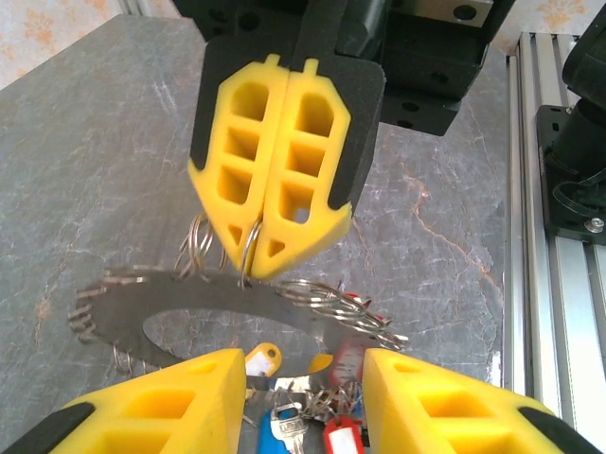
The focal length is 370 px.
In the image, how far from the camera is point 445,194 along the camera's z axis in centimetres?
36.8

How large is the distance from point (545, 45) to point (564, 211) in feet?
1.152

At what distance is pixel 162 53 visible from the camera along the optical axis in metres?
0.600

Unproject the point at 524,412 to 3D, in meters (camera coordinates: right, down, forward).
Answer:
(0.038, 0.031, 0.062)

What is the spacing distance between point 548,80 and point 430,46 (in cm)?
48.8

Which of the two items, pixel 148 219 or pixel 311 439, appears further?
pixel 148 219

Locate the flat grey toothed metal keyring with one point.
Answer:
[118,314]

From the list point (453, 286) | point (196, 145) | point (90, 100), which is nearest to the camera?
point (196, 145)

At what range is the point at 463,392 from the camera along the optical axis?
70 mm

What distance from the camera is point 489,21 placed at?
10.4 cm

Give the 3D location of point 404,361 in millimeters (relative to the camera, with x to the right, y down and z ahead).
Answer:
(23, 30, 82)

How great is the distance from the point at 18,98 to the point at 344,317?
627 mm

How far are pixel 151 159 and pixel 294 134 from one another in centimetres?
37.3

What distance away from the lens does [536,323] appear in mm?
281

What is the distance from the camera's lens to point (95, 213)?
37.9cm

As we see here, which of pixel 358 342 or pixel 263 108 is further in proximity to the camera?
pixel 358 342

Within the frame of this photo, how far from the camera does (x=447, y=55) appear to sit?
115 mm

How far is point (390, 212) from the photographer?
35.8cm
